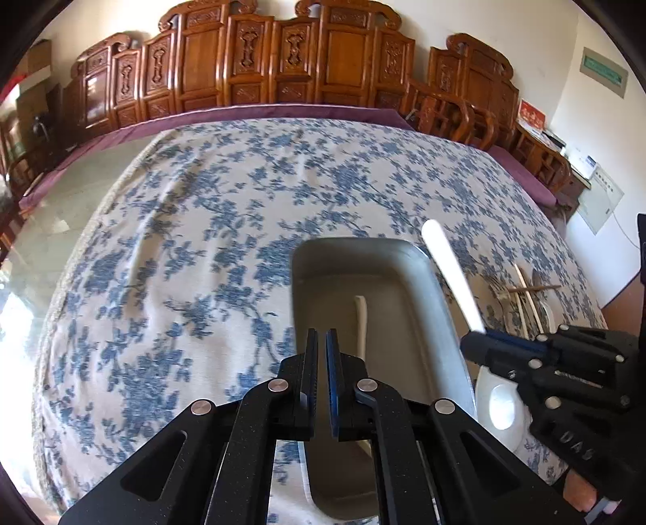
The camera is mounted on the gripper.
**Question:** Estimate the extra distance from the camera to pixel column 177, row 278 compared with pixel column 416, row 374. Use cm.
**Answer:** 3.3 cm

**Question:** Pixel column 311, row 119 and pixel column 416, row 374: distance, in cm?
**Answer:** 59.4 cm

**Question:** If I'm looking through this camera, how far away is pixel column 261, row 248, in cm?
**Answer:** 26.9 cm

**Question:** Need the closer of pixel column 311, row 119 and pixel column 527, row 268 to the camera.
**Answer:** Pixel column 527, row 268

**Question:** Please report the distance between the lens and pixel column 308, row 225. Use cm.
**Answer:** 29.8 cm

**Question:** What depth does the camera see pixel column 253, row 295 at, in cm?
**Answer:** 23.2 cm

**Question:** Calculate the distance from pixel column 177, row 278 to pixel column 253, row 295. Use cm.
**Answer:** 9.0 cm

